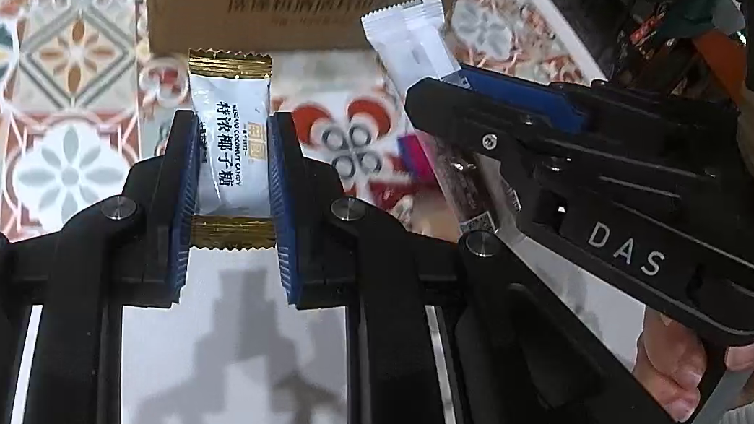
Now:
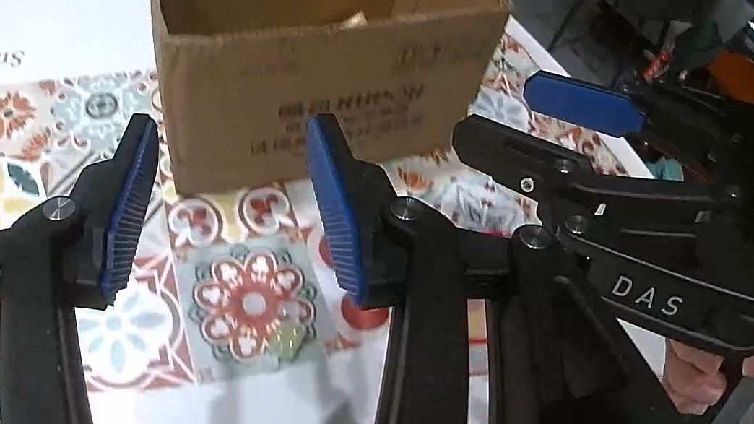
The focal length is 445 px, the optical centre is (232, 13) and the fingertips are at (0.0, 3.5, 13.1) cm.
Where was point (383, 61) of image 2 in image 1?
out of view
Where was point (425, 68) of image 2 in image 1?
out of view
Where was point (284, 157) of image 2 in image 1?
[261, 20]
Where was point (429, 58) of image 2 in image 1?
out of view
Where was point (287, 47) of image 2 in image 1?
out of view
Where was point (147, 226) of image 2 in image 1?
[117, 84]
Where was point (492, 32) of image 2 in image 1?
out of view
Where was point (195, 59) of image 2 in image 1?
out of view
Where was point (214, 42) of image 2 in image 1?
out of view
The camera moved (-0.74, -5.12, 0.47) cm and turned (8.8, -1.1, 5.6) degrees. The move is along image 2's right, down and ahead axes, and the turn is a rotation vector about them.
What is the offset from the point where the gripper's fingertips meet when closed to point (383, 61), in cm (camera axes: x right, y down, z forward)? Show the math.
Same point in image 1: out of view, so can't triangulate
Depth by eye ≈ 25.3 cm
Right of the camera ≈ 9.0 cm
Down from the camera ≈ 2.8 cm
From the fingertips = (right, down, depth) − fingertips = (9.0, 2.8, 25.3) − (0.0, 3.5, 13.1) = (9.0, -0.7, 12.2) cm
Would the fingertips close on that exact spot? no
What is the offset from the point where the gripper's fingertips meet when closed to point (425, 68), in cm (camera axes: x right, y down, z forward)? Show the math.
Same point in image 1: out of view, so can't triangulate
Depth by eye ≈ 26.6 cm
Right of the camera ≈ 12.5 cm
Down from the camera ≈ 3.5 cm
From the fingertips = (right, down, depth) − fingertips = (12.5, 3.5, 26.6) − (0.0, 3.5, 13.1) = (12.5, 0.0, 13.5) cm
Would the fingertips close on that exact spot? no
